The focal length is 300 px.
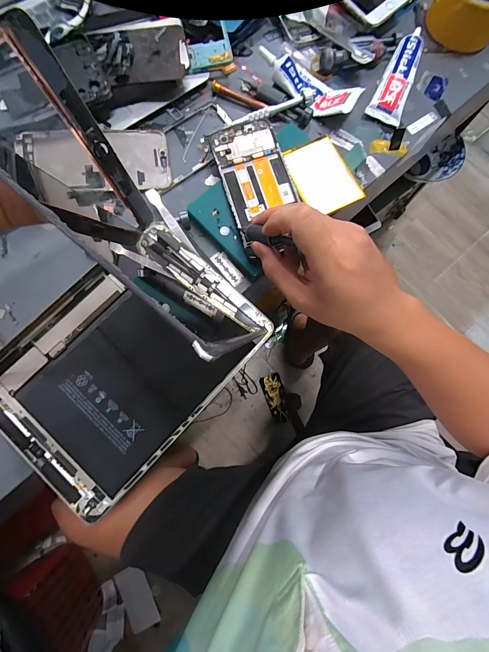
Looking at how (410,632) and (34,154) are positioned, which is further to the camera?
(34,154)

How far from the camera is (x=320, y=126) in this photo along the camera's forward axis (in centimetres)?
37.5

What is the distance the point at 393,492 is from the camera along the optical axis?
25.7cm

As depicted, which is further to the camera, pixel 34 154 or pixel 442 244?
pixel 442 244

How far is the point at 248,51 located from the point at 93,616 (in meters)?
1.246

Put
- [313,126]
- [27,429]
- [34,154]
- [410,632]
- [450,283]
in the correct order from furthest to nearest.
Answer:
[450,283], [313,126], [34,154], [27,429], [410,632]

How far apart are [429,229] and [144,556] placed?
131.3cm

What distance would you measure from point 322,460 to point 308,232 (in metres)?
0.307

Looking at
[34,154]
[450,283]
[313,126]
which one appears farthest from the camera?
[450,283]

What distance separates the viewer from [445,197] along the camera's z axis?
1175mm

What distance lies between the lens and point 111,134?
0.341m

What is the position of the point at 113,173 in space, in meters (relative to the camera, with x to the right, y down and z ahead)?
(-0.111, -0.129, 0.256)

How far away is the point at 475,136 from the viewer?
127.8 centimetres

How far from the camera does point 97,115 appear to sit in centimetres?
34.4

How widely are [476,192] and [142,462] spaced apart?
1.551m

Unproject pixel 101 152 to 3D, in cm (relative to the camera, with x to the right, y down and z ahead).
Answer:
(-11.3, -13.7, 24.0)

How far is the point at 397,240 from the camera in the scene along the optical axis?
114.9 cm

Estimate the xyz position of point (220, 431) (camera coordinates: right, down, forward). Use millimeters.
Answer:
(-77, 337, 972)

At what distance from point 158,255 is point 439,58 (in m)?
0.470

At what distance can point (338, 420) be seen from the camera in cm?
57.6

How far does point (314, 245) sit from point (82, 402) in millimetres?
246

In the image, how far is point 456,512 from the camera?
21.5 centimetres

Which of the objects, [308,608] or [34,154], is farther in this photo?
[34,154]
